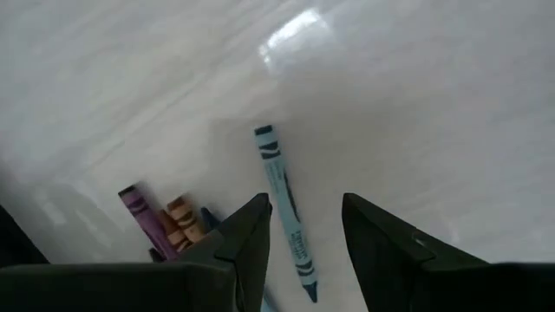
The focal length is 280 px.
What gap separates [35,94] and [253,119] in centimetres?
11.0

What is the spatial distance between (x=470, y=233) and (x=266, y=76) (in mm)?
124

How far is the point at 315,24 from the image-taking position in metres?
0.123

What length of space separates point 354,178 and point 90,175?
0.444 feet

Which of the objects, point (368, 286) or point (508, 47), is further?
point (508, 47)

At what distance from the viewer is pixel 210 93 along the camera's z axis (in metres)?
0.133

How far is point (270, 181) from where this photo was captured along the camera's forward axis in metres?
0.137

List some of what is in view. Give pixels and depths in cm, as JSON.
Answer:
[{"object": "blue crayon", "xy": [286, 211], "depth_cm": 13.9}]

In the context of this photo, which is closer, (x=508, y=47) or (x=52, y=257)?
(x=508, y=47)

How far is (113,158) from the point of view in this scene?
0.469 ft

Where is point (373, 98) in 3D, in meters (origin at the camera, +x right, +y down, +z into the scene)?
(0.042, -0.028, 0.128)

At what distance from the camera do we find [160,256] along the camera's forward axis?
149mm

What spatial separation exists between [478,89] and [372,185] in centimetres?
6.2

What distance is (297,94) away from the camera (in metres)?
0.130

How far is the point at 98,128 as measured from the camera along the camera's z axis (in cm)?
14.0

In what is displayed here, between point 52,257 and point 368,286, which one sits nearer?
point 368,286

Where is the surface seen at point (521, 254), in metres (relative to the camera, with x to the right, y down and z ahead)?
(0.118, 0.047, 0.136)

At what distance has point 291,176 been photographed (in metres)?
0.138
